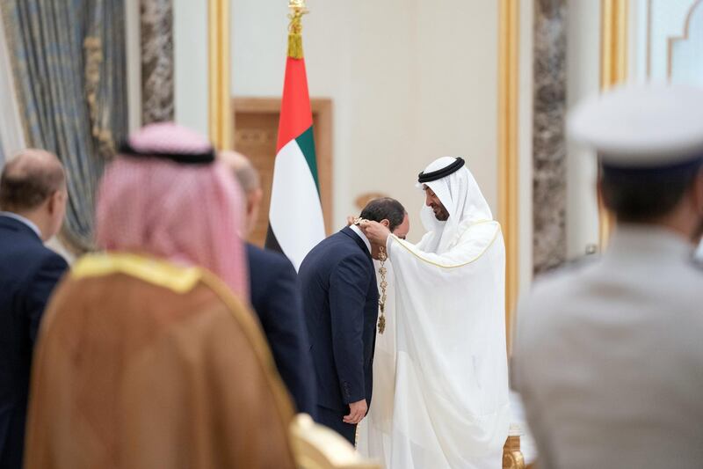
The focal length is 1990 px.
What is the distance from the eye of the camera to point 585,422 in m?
3.22

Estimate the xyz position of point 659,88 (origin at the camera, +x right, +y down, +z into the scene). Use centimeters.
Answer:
(50, -24, 326)

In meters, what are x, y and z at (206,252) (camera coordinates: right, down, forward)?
(-0.25, 0.03, 3.36)

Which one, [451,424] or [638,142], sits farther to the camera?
[451,424]

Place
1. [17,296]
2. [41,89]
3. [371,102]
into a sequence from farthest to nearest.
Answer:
[371,102] > [41,89] > [17,296]

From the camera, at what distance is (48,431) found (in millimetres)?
3339

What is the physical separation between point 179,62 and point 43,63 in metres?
1.11

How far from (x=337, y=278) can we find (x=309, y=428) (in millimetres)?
4852

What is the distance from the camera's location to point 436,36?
17.2 m

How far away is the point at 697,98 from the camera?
3.18 meters

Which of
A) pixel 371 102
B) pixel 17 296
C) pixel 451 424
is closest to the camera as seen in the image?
pixel 17 296

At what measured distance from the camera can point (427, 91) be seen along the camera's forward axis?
17340 mm

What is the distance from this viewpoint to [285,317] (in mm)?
4853

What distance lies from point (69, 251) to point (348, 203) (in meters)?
3.19

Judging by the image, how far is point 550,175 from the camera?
15.7 m

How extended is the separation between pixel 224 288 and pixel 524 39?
41.8 ft

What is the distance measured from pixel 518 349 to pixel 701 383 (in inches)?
19.9

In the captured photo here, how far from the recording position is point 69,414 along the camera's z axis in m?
3.24

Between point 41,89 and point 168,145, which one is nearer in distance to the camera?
point 168,145

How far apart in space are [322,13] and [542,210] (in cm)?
283

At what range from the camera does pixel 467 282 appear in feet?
31.9

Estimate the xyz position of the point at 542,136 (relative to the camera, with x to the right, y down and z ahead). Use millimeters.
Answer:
(1507, -769, 15666)
